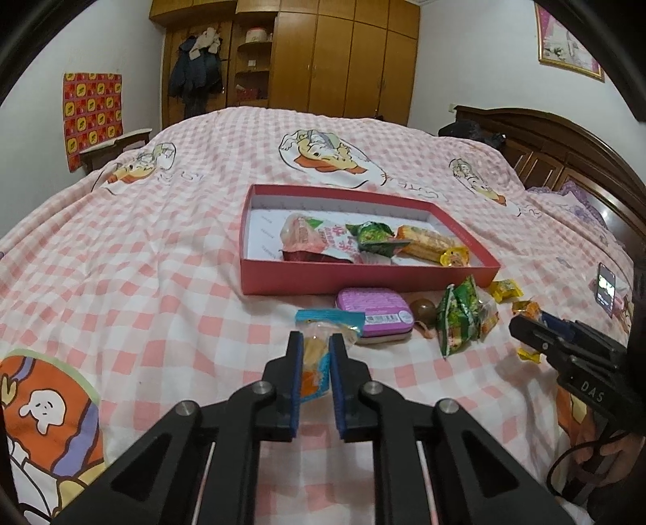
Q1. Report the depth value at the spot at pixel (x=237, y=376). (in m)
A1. 0.136 m

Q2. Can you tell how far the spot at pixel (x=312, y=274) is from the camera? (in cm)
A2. 18.1 cm

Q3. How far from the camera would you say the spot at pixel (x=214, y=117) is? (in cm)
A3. 64.7 cm

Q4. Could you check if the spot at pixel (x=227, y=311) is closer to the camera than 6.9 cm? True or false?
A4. false

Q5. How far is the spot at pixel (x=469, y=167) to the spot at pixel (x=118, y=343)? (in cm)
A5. 109.0 cm

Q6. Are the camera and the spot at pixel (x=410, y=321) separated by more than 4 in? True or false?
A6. true

